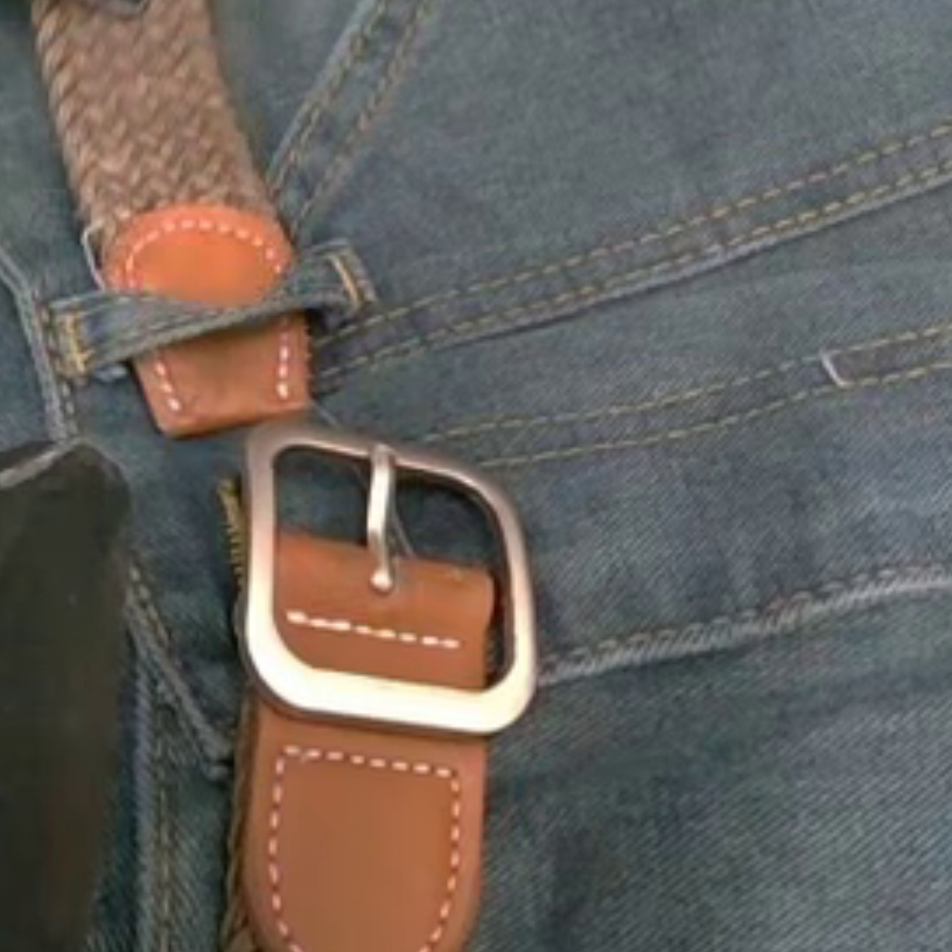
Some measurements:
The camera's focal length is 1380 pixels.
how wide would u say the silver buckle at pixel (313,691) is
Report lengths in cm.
Approx. 3.8 centimeters
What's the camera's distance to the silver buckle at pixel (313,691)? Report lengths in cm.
Approx. 16.8 centimeters
